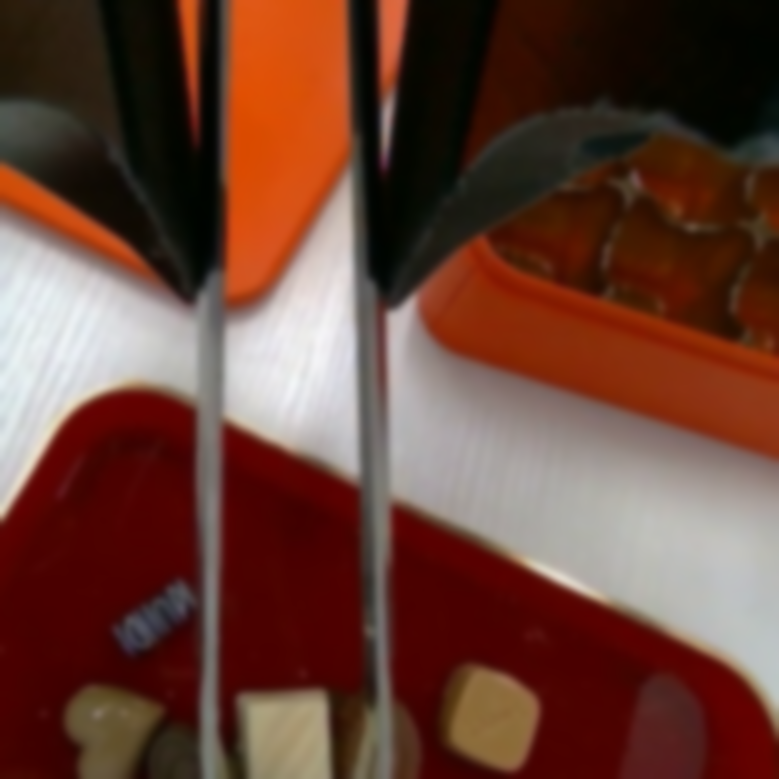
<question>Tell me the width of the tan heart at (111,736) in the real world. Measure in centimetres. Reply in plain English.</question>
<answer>About 2.5 centimeters across.</answer>
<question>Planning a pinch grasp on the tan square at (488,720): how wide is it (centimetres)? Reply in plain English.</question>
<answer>My estimate is 2.7 centimeters.</answer>
